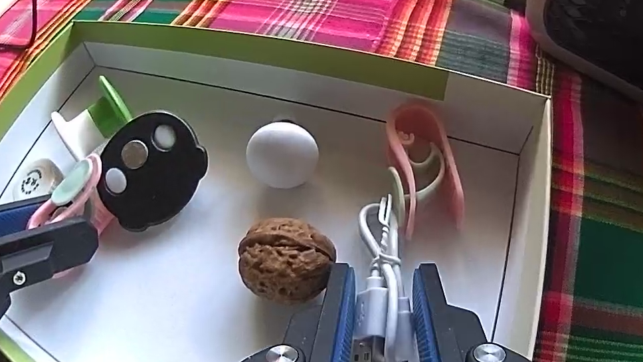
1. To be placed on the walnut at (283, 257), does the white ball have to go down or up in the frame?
down
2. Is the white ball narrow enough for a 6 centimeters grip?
Yes
